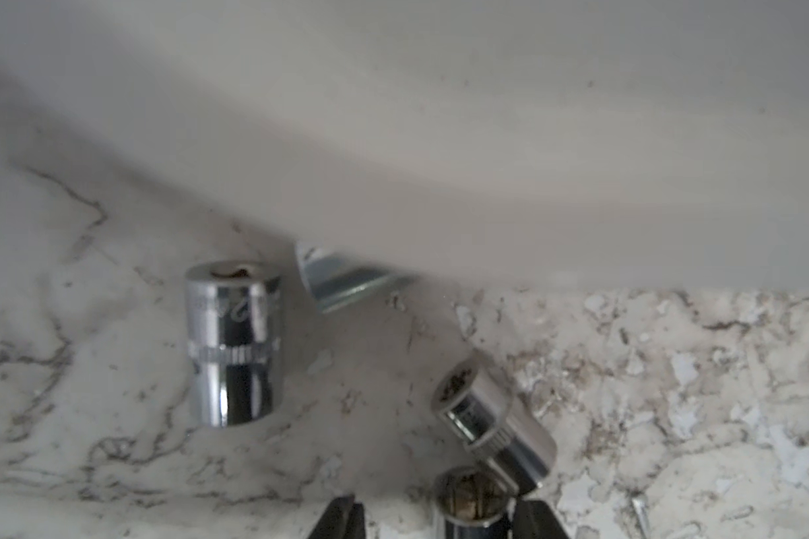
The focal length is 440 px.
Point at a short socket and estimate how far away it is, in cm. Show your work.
Position in the image: (233, 289)
Endpoints: (188, 346), (280, 341)
Apparent size = sqrt((280 - 188)^2 + (346 - 341)^2) = 92 px
Actual size ≈ 1.6 cm
Distance from the camera = focal length * actual size / apparent size = 440 * 1.6 / 92 = 7.7 cm
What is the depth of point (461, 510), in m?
0.10
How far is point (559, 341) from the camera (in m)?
0.10
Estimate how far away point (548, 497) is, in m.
0.11
